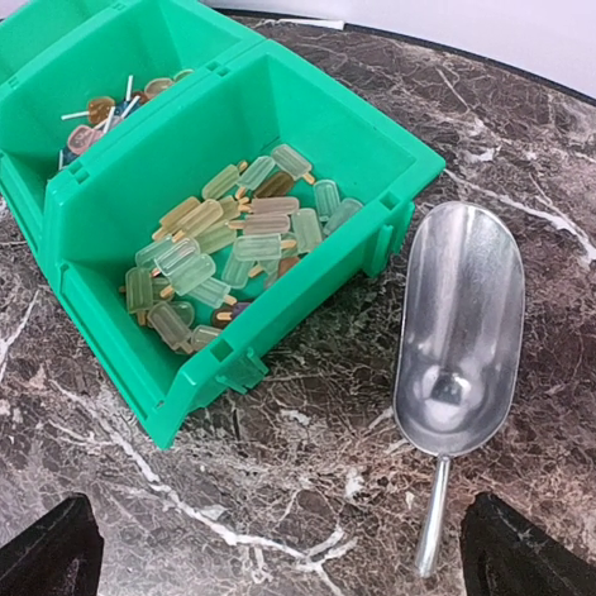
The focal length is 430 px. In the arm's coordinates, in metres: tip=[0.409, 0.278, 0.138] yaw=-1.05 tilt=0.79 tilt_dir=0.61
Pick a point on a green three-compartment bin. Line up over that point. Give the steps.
Green three-compartment bin: pixel (249, 98)
Going straight down, the gripper lands at: (303, 486)
Error right in the picture ≈ -0.023 m
Error up in the picture ≈ 0.200 m
Picture right, in the arm's axes = (cos(yaw), sin(yaw)) = (cos(-1.05), sin(-1.05)) = (0.498, -0.867)
Picture up, in the arm's axes = (-sin(yaw), cos(yaw)) = (0.867, 0.498)
Move = error right · picture right + error up · picture up = -0.023 · (0.498, -0.867) + 0.200 · (0.867, 0.498) = (0.162, 0.120) m
Goal = tip + move = (0.409, 0.278) + (0.162, 0.120) = (0.571, 0.398) m
Length of the move = √(0.162² + 0.120²) = 0.202 m
Lined up already (within 0.02 m)? 0.202 ≥ 0.02, so no
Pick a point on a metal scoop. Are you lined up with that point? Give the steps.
Metal scoop: pixel (463, 306)
Going straight down, the gripper lands at: (303, 486)
Error right in the picture ≈ 0.075 m
Error up in the picture ≈ 0.078 m
Picture right, in the arm's axes = (cos(yaw), sin(yaw)) = (cos(-1.05), sin(-1.05)) = (0.498, -0.867)
Picture up, in the arm's axes = (-sin(yaw), cos(yaw)) = (0.867, 0.498)
Move = error right · picture right + error up · picture up = 0.075 · (0.498, -0.867) + 0.078 · (0.867, 0.498) = (0.105, -0.026) m
Goal = tip + move = (0.409, 0.278) + (0.105, -0.026) = (0.514, 0.252) m
Length of the move = √(0.105² + (-0.026)²) = 0.108 m
Lined up (within 0.02 m)? 0.108 ≥ 0.02, so no
